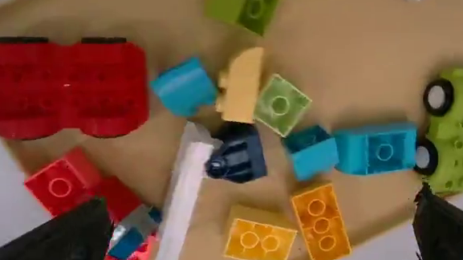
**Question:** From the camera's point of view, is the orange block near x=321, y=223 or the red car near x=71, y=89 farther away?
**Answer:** the orange block

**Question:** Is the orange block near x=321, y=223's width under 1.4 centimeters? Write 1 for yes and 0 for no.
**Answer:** 0

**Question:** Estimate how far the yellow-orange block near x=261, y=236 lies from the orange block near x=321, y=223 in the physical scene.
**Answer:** 4.7 centimeters

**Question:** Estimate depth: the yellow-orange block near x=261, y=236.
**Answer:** 22.8 centimeters

